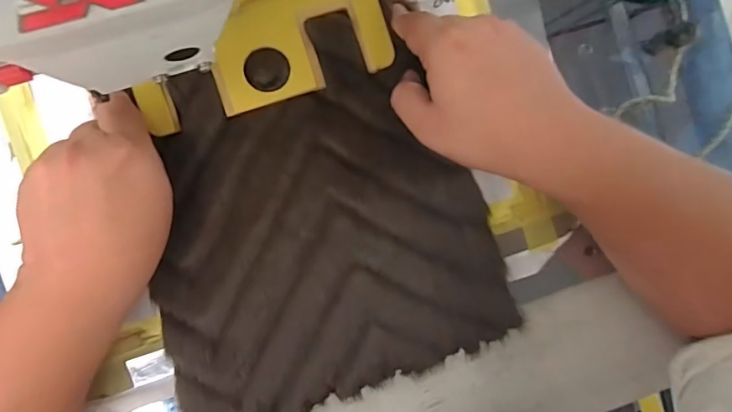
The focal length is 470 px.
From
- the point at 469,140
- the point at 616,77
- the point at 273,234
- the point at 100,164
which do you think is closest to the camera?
the point at 100,164

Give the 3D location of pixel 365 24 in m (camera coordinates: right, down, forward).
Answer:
(-0.001, -0.130, 0.337)

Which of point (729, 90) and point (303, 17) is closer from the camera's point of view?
point (303, 17)

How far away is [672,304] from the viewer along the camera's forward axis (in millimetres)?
344

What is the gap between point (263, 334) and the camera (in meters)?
0.32

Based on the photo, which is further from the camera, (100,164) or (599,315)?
(599,315)

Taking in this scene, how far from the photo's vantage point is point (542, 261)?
374 mm

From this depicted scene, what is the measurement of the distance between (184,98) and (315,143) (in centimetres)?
9.5

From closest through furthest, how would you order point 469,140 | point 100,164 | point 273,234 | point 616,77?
point 100,164
point 469,140
point 273,234
point 616,77

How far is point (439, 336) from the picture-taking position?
353 mm

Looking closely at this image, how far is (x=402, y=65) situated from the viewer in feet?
1.12

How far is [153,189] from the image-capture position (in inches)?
10.76

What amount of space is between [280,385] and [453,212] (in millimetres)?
172

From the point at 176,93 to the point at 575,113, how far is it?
10.33 inches

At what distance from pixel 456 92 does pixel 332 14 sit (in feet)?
0.38

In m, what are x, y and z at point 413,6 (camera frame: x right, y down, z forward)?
(0.035, -0.149, 0.352)

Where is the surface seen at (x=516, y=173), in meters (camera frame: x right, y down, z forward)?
(0.093, -0.020, 0.301)

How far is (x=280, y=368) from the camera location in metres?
0.33

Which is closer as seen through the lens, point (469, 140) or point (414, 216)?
point (469, 140)

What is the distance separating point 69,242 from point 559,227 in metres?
0.34

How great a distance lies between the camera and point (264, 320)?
0.32 m

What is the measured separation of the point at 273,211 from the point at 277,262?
0.116 feet

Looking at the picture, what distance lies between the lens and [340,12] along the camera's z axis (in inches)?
13.18
